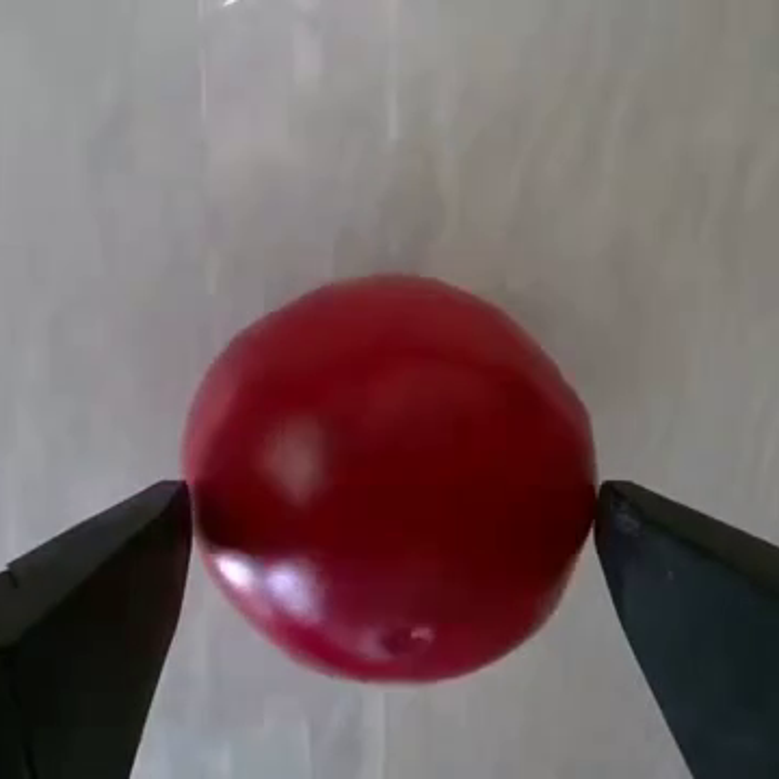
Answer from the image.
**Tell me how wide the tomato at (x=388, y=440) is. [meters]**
That'd be about 0.061 meters.

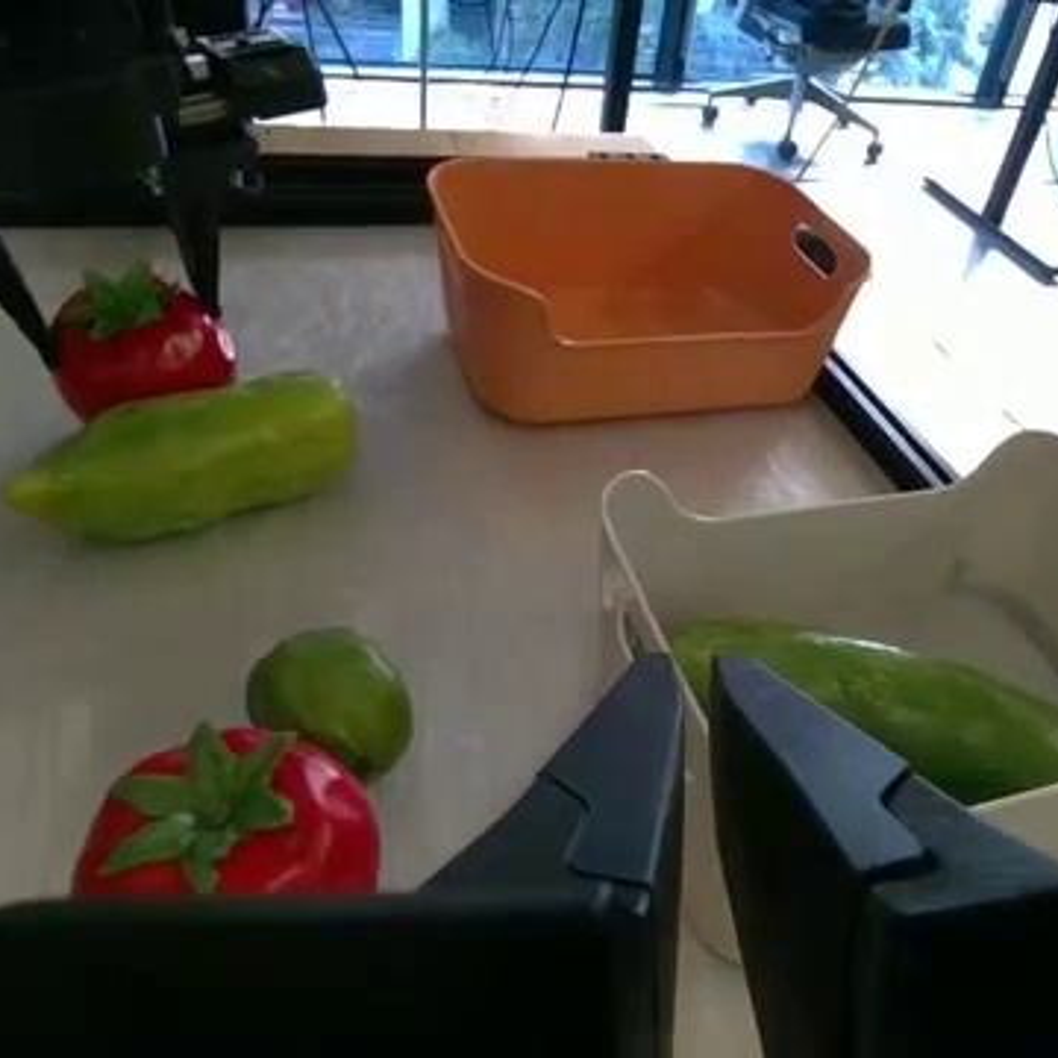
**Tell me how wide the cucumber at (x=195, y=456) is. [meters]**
That'd be about 0.049 meters.

